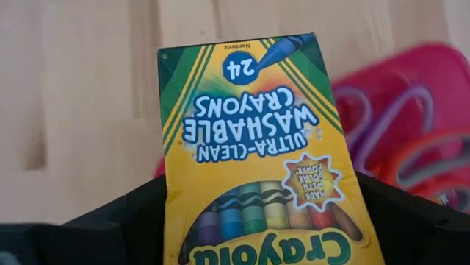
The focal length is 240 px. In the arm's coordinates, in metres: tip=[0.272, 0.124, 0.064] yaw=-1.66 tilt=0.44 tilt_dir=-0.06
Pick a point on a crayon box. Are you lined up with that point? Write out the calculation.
Crayon box: pixel (257, 154)
Spot straight below the gripper: (259, 174)
Gap right in the image ~ -0.002 m
Gap up in the image ~ 0.010 m
Image right, in the arm's axes = (cos(yaw), sin(yaw)) = (cos(-1.66), sin(-1.66)) = (-0.089, -0.996)
Image up, in the arm's axes = (-sin(yaw), cos(yaw)) = (0.996, -0.089)
Move = gap right * image right + gap up * image up = -0.002 * (-0.089, -0.996) + 0.010 * (0.996, -0.089) = (0.010, 0.001) m
Target = tip + move = (0.272, 0.124) + (0.010, 0.001) = (0.282, 0.125) m
Distance to move = sqrt(0.010**2 + 0.001**2) = 0.010 m
Lined up (within 0.02 m)? 0.010 < 0.02, so yes
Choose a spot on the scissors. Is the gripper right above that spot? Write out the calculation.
Scissors: pixel (396, 140)
Spot straight below the gripper: (259, 174)
Gap right in the image ~ 0.104 m
Gap up in the image ~ 0.019 m
Image right, in the arm's axes = (cos(yaw), sin(yaw)) = (cos(-1.66), sin(-1.66)) = (-0.089, -0.996)
Image up, in the arm's axes = (-sin(yaw), cos(yaw)) = (0.996, -0.089)
Move = gap right * image right + gap up * image up = 0.104 * (-0.089, -0.996) + 0.019 * (0.996, -0.089) = (0.010, -0.105) m
Target = tip + move = (0.272, 0.124) + (0.010, -0.105) = (0.282, 0.019) m
Distance to move = sqrt(0.010**2 + (-0.105)**2) = 0.105 m
Lined up (within 0.02 m)? 0.105 >= 0.02, so no
